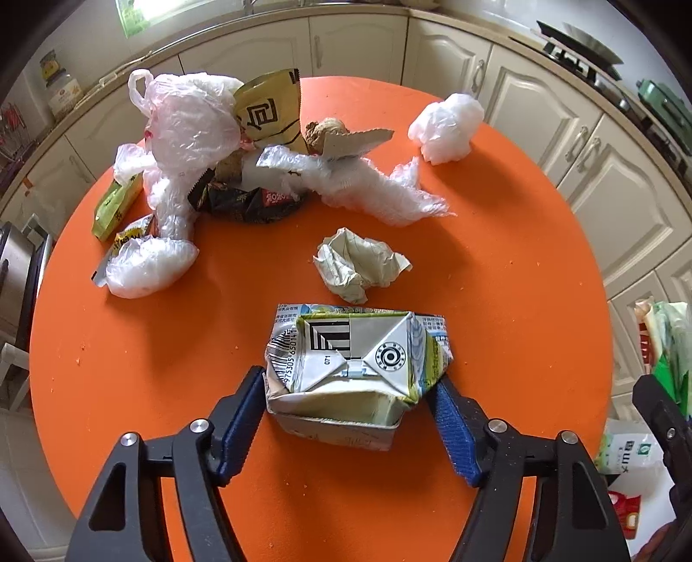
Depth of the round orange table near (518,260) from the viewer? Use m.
~0.175 meters.
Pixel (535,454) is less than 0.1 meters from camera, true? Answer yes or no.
Yes.
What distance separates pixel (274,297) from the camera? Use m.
~0.156 meters.
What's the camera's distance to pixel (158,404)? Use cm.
~12.8 centimeters.
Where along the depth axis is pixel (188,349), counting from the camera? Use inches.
~5.6 inches.
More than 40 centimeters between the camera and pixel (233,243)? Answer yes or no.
No.
